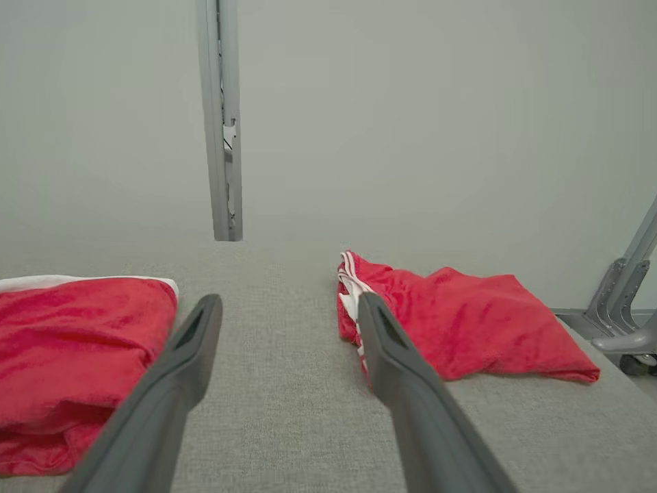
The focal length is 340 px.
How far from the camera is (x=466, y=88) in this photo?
2.389ft

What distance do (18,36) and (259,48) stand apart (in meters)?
0.45

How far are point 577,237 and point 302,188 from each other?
695 mm

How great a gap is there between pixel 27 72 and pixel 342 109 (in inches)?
24.20

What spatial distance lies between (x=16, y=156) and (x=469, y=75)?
0.94 metres

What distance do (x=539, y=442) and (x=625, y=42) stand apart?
2.781 ft

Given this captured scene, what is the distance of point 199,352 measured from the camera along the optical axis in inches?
3.08

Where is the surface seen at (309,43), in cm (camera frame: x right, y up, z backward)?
(-3.8, 38.1, -65.9)

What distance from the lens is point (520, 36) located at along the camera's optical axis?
70.3 cm

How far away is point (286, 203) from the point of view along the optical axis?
77.8 centimetres

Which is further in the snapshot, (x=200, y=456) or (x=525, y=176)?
(x=525, y=176)

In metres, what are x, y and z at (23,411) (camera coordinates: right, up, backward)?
(-0.159, -0.086, -0.148)

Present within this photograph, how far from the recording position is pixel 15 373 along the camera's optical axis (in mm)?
166

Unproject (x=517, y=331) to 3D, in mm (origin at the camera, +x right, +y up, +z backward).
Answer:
(160, -73, -302)

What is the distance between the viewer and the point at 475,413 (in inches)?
9.62

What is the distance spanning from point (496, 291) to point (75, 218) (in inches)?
32.53

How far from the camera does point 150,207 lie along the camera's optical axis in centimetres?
72.2

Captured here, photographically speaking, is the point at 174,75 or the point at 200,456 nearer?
the point at 200,456

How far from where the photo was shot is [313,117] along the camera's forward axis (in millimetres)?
711

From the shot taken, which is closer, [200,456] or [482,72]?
[200,456]

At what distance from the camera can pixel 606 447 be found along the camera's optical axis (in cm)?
23.8

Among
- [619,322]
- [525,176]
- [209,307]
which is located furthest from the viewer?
[619,322]

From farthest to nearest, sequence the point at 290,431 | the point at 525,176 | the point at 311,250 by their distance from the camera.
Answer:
the point at 525,176 > the point at 311,250 > the point at 290,431
